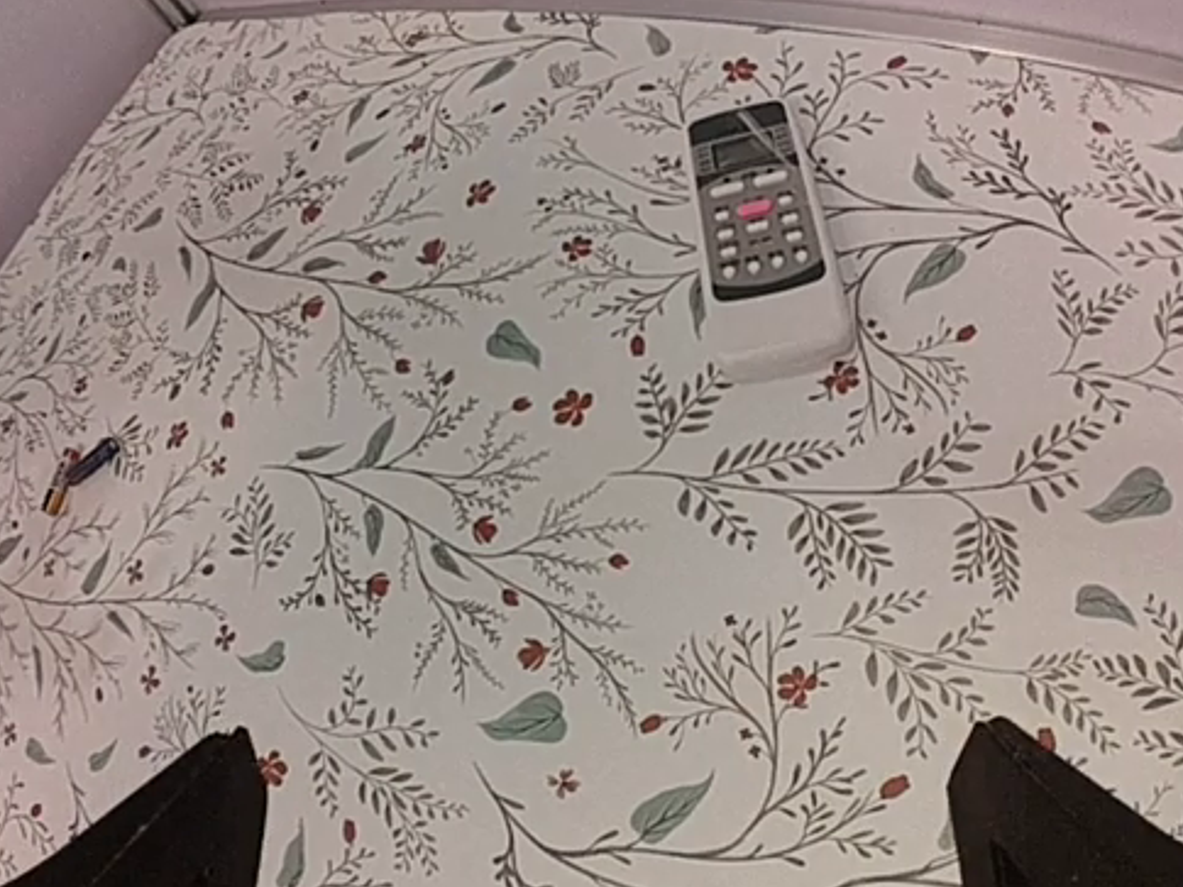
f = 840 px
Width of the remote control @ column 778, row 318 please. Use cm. Somewhere near 4.9 cm.
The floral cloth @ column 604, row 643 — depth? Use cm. Maybe 28.5 cm.
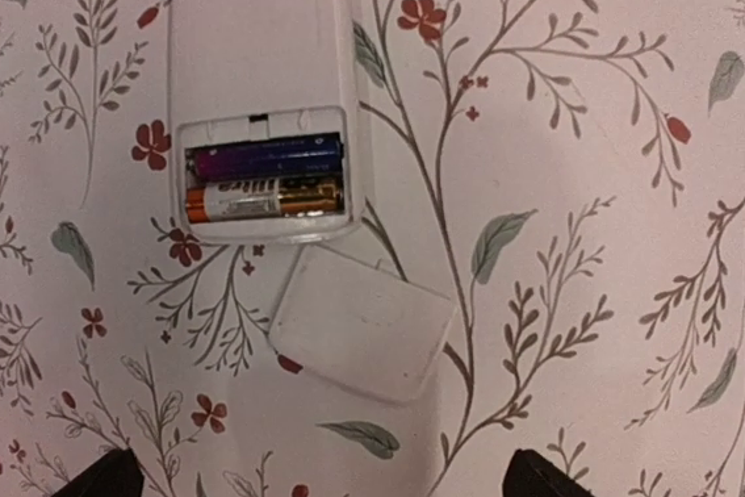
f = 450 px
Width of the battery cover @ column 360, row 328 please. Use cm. Somewhere near 5.0 cm.
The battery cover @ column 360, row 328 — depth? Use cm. Maybe 13.2 cm.
